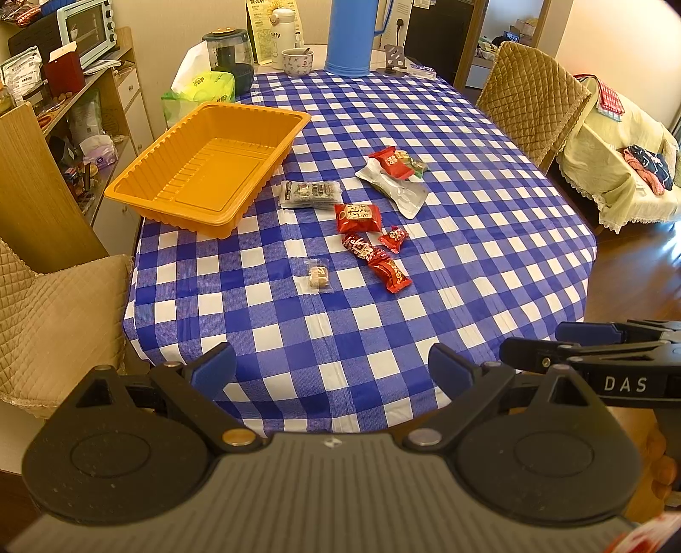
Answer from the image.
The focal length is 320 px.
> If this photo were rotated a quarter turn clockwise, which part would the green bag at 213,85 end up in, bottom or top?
top
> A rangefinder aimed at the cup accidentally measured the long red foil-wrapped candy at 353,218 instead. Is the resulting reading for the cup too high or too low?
too low
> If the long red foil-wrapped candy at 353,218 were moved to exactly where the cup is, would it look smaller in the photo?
yes
